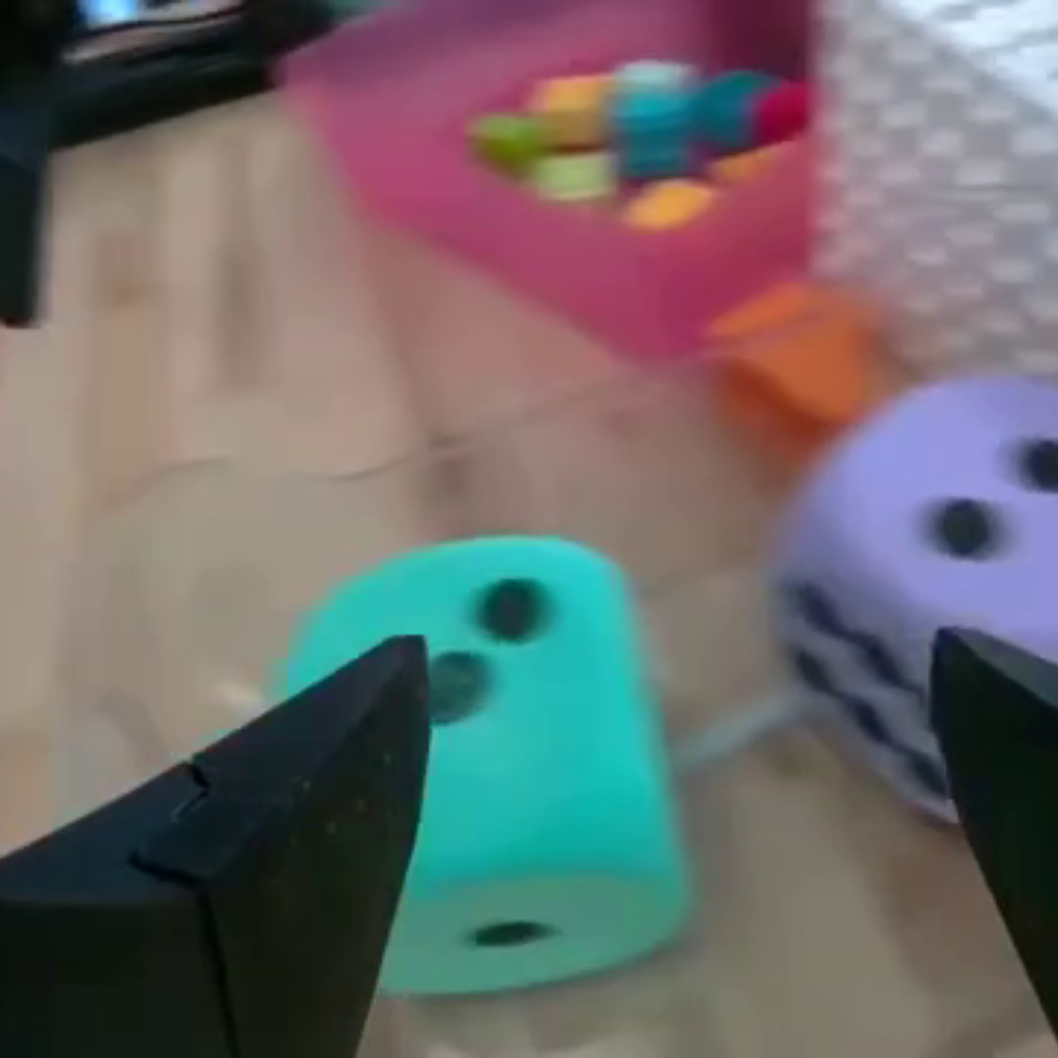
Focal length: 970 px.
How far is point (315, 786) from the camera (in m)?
0.073
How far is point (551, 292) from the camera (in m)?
0.397
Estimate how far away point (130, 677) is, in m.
0.317
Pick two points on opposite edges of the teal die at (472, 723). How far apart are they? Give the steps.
Physical size ≈ 10.6 cm
Edges: (433, 544), (531, 986)
Apparent size = √((531 - 433)² + (986 - 544)²) = 453 px
